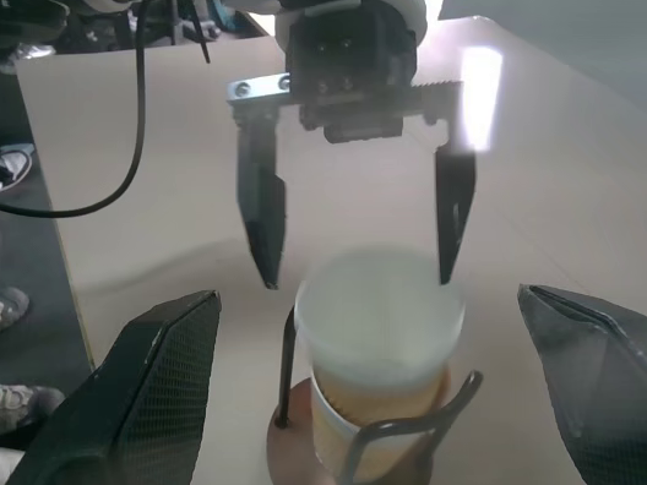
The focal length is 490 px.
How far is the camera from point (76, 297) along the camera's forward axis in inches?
14.90

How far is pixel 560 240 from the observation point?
479 mm

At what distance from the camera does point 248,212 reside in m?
0.201

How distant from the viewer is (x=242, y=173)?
0.662 feet

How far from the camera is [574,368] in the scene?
8.0cm

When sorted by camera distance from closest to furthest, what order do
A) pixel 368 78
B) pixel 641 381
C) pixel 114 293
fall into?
pixel 641 381 < pixel 368 78 < pixel 114 293

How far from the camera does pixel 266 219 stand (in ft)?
0.675

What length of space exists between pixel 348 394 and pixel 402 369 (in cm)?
2.8

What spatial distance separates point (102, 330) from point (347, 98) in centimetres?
27.1

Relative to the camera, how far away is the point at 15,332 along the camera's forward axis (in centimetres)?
109.0

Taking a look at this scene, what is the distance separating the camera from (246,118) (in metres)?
0.196

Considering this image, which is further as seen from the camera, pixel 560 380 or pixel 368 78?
pixel 368 78

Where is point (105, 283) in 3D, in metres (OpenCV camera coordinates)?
(-0.176, 0.033, 0.389)

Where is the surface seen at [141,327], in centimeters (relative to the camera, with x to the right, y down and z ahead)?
(-2.9, 1.3, 7.5)

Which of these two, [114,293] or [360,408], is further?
[114,293]

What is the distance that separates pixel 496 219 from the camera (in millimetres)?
490

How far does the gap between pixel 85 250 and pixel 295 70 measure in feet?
0.984

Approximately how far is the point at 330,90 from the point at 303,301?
0.280 ft

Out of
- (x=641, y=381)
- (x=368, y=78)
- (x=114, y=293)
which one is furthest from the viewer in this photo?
(x=114, y=293)

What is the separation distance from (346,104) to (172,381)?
0.486 feet

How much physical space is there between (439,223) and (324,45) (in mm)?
84

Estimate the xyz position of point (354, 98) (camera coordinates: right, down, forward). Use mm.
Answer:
(12, -57, 193)

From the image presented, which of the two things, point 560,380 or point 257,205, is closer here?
point 560,380
